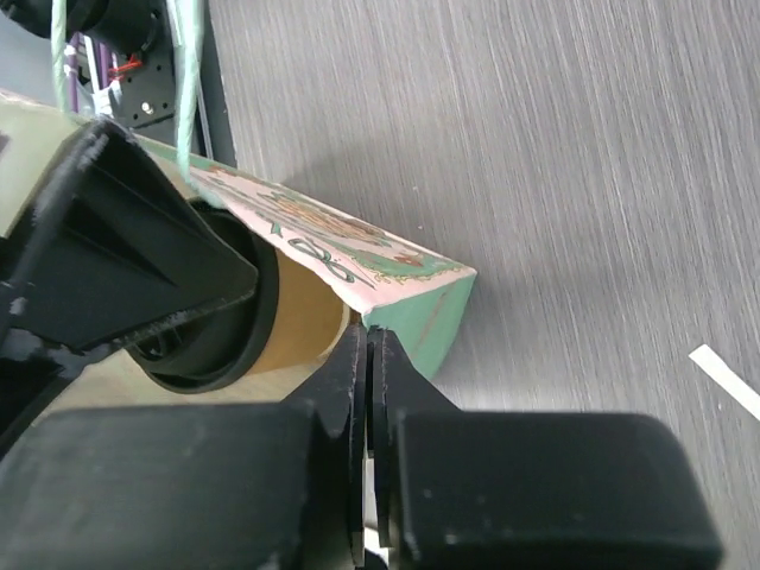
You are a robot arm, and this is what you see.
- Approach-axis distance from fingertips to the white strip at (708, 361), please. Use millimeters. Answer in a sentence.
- Along the tool axis, the white strip at (708, 361) sits beyond the tool tip by 95 mm.
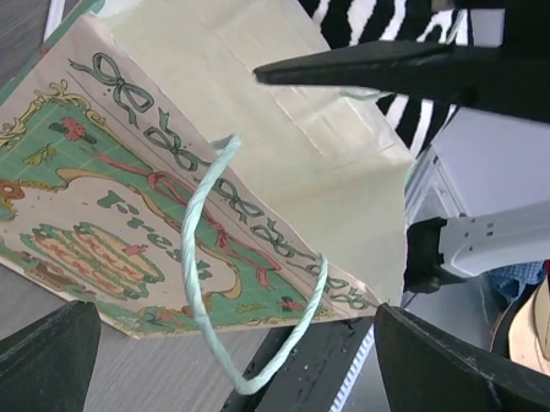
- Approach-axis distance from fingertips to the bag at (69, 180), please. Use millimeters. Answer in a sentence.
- Along the tool axis, the bag at (69, 180) sits beyond the tool tip by 93 mm.
